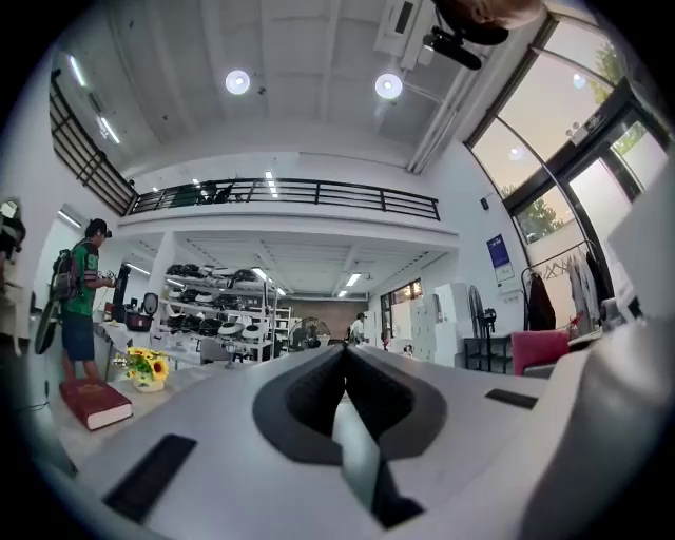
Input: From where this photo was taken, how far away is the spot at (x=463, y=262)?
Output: About 8.4 feet.
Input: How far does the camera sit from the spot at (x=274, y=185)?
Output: About 9.1 feet.
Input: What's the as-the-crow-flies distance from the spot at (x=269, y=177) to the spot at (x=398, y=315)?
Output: About 16.8 feet.
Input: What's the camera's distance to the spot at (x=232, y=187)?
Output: About 8.6 feet.
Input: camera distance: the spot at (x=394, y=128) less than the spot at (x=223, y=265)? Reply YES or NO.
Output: YES.
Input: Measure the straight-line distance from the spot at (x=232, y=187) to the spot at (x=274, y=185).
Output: About 2.9 feet.
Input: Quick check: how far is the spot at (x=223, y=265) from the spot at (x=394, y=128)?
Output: About 19.2 feet.
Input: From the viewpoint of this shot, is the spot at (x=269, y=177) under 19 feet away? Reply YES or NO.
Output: YES.
